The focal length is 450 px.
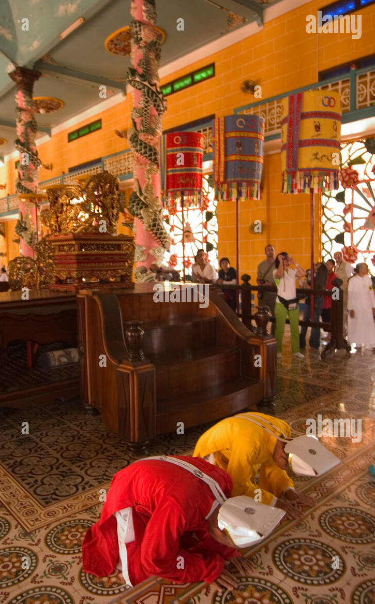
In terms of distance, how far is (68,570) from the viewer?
1757 mm

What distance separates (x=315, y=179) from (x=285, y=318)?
184 centimetres

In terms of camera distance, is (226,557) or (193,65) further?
(193,65)

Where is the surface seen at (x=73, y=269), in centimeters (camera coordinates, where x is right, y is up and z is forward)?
(-102, 28, 402)

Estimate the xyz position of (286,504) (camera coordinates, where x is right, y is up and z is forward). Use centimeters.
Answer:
(47, -97, 212)

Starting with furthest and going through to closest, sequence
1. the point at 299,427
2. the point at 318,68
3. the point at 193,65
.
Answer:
1. the point at 193,65
2. the point at 318,68
3. the point at 299,427

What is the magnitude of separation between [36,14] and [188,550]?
11526 millimetres

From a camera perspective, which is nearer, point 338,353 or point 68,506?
point 68,506

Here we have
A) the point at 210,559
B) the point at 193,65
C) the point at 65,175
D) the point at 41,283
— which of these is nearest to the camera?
the point at 210,559

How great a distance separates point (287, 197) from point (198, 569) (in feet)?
28.3

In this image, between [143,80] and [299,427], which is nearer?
[299,427]

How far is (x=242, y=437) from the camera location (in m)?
2.01

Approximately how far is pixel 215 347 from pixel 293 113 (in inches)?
142

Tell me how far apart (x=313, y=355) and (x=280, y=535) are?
392cm

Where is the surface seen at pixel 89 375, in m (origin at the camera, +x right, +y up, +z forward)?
(-0.75, -0.56, 3.42)

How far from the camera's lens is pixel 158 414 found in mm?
2856

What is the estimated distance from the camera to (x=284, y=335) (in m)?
7.23

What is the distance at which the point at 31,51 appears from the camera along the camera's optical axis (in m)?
10.9

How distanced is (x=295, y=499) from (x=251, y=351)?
1.60 metres

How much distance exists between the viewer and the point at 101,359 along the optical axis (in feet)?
10.3

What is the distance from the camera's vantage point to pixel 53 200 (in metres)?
4.50

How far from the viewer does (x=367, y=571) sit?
1.74m

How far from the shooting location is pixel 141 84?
6869 mm
